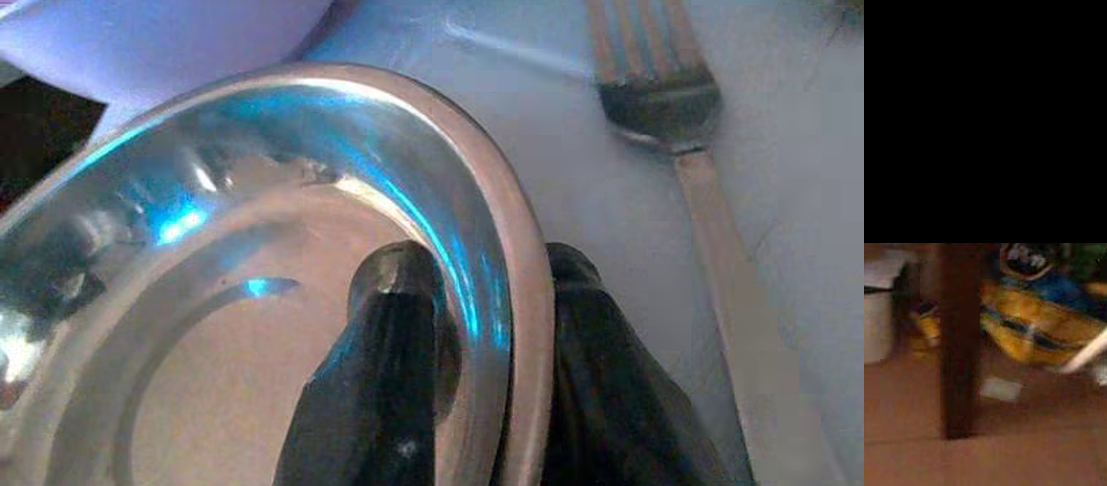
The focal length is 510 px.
1. Give me the range from the camera to the surface at (x=1092, y=360). [m] No need to be exact.
0.84 m
2. Is the surface at (x=1022, y=456) more distant from the camera than 0.5 m? True or false?
true
3. Is the camera more than 2 m away from the surface at (x=1070, y=431)? True or false?
false
4. Could you estimate how far the surface at (x=946, y=444) is from the camera (m)? No need to be exact.
0.95 m
5. Distance of the surface at (x=873, y=469) from the lens (m)? No need to be exact.
0.91 m
6. What's the depth of the surface at (x=1034, y=270) in this frame (m)? No need to be exact.
0.94 m
7. Depth reading at the surface at (x=1047, y=345) (m)? No need to be exact.
0.90 m
